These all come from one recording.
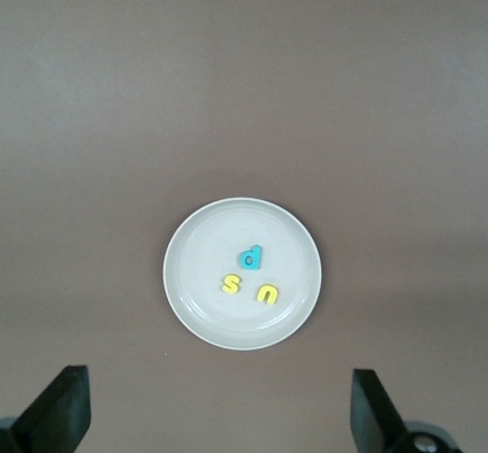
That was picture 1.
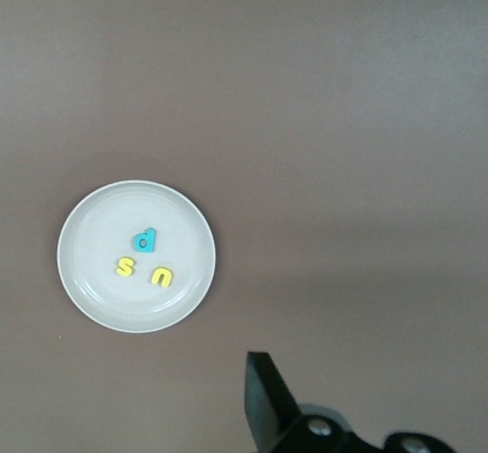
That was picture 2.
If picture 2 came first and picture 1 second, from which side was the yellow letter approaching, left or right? left
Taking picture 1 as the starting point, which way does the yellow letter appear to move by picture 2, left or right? left
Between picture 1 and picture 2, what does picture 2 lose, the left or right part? left
